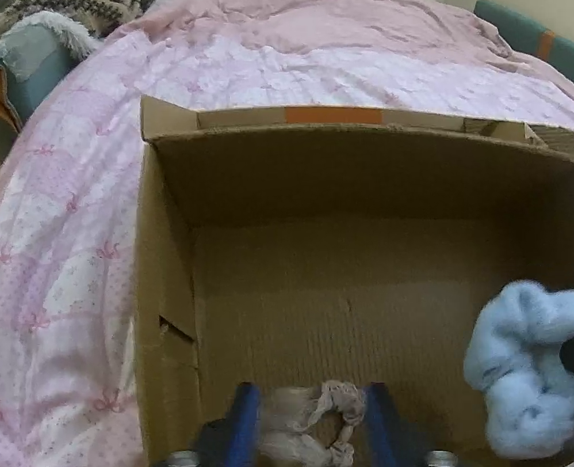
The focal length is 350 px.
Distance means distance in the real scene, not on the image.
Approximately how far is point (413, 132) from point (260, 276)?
5.44 inches

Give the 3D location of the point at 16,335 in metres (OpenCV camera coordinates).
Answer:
(-0.231, 0.072, 0.226)

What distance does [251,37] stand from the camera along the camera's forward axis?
0.830 meters

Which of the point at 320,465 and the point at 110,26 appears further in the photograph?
the point at 110,26

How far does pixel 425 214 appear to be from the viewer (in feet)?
0.860

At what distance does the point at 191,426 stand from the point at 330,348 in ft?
0.341

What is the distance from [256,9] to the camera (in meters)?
1.104

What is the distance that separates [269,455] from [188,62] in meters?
0.623

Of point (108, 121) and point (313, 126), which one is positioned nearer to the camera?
point (313, 126)

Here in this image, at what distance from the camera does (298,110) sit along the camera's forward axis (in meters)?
0.342

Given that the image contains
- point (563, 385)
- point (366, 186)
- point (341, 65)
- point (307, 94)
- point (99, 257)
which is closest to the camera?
point (563, 385)

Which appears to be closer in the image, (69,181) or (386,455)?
(386,455)

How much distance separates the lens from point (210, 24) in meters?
0.845

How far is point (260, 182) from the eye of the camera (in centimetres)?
20.7

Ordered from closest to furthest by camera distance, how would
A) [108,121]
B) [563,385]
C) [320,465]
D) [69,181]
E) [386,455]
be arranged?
1. [386,455]
2. [563,385]
3. [320,465]
4. [69,181]
5. [108,121]

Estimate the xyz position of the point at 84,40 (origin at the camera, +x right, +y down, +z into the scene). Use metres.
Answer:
(-0.347, -0.349, 0.474)

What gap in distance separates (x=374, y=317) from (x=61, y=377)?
0.239m

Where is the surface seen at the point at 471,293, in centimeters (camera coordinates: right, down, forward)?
(14.2, 4.2, 24.5)

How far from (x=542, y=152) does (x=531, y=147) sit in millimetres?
10

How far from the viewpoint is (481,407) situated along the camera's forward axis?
20.3 centimetres

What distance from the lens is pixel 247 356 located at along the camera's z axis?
0.220 m

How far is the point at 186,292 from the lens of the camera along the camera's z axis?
21.6cm

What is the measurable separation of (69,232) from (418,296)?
311 millimetres
